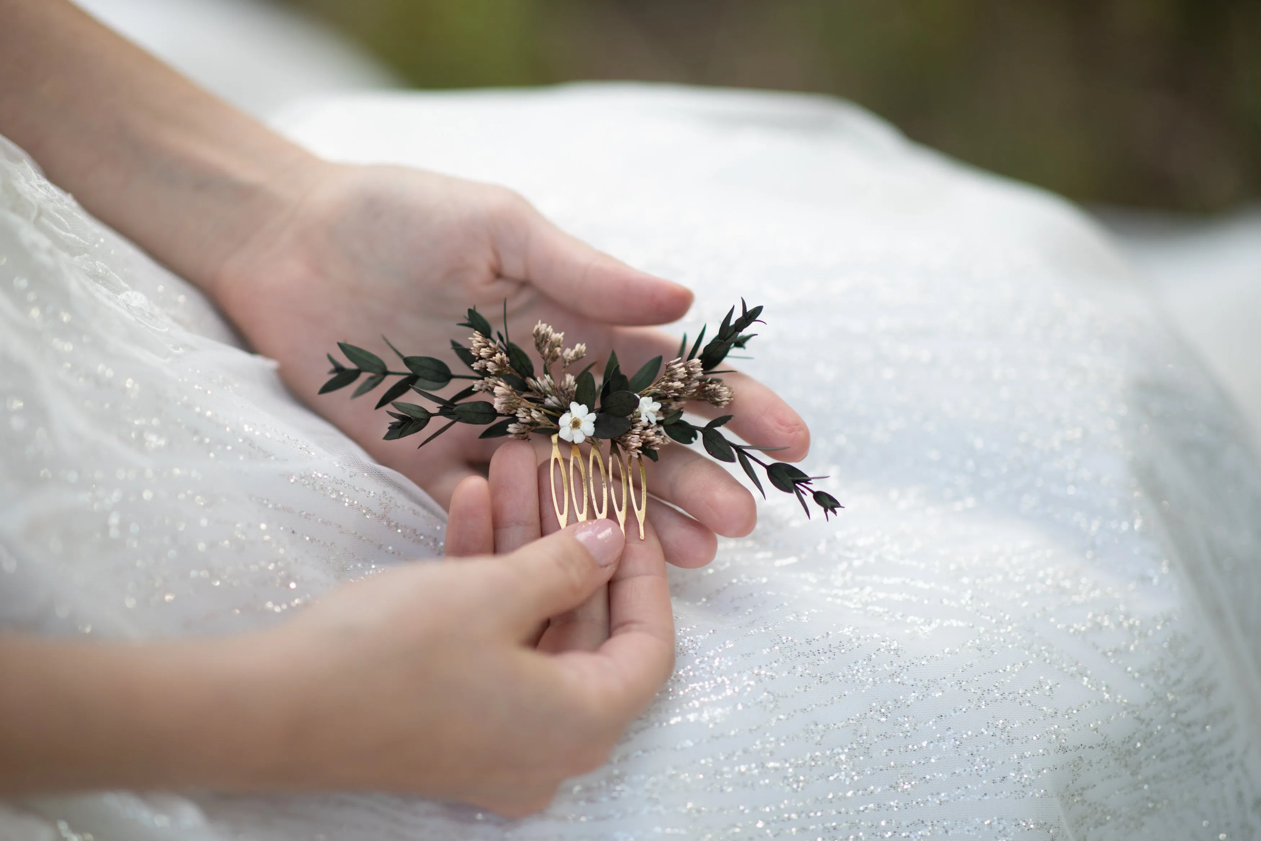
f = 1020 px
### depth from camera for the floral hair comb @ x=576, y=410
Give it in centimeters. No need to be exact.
The floral hair comb @ x=576, y=410 sits about 28 cm away.

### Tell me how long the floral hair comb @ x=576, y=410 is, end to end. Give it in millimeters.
Around 140 mm, longest side.

